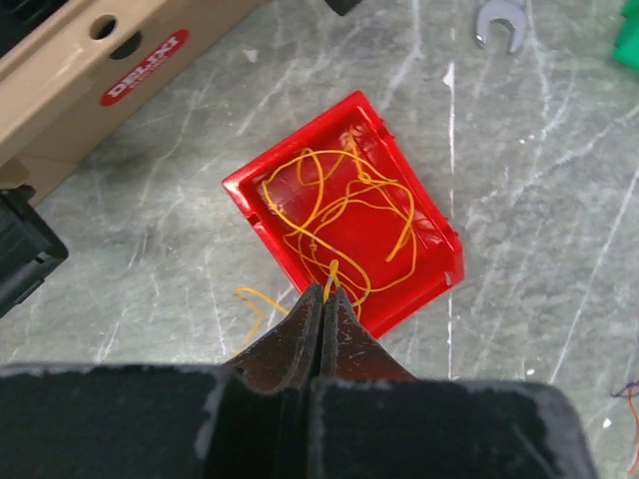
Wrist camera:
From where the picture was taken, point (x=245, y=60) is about 375 mm away.
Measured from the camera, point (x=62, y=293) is 385 mm away.
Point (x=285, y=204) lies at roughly 383 mm from the camera.
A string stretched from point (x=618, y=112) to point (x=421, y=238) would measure 232 mm.
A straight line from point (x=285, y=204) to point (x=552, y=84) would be 275 mm long.
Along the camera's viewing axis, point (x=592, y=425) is 425 mm out.
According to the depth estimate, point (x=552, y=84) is 392 mm from the camera.
